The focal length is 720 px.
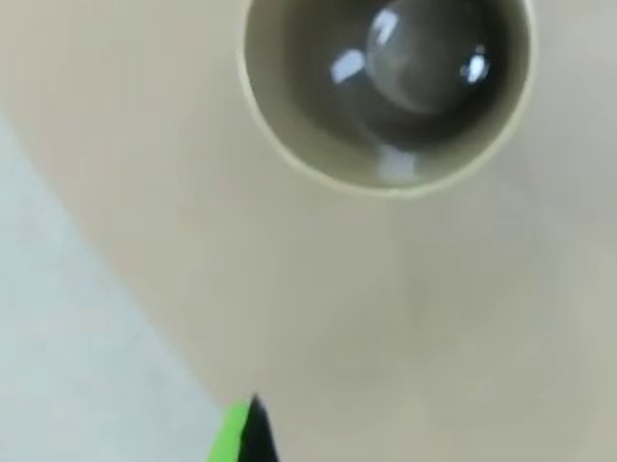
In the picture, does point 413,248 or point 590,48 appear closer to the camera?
point 590,48

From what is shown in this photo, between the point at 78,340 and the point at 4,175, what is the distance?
0.357ft

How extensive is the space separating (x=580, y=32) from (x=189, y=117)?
0.676 ft

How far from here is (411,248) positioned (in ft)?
1.199

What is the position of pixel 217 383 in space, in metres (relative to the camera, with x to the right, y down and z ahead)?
(-0.054, 0.088, 0.409)

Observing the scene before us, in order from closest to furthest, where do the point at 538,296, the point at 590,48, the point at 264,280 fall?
the point at 590,48
the point at 538,296
the point at 264,280

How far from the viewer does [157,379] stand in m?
0.421

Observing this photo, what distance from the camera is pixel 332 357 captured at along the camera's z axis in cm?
38.9

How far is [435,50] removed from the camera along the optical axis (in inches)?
13.43

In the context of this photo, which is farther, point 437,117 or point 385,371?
point 385,371

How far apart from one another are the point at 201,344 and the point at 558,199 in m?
0.211

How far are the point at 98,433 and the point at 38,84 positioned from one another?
21.8 cm

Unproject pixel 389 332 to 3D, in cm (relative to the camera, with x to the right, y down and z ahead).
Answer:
(4.2, 5.4, 37.8)

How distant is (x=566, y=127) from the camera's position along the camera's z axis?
1.095 feet

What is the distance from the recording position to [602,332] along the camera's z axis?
35.2 cm

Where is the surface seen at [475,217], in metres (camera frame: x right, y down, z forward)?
(0.083, -0.006, 0.354)

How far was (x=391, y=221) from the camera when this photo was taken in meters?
0.365

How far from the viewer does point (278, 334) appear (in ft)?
1.290

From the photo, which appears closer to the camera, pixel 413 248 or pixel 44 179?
pixel 413 248

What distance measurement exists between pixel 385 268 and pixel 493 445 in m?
0.117

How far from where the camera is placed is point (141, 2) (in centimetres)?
37.2

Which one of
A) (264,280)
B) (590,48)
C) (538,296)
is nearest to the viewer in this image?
(590,48)

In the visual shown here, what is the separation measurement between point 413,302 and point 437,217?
0.155 ft
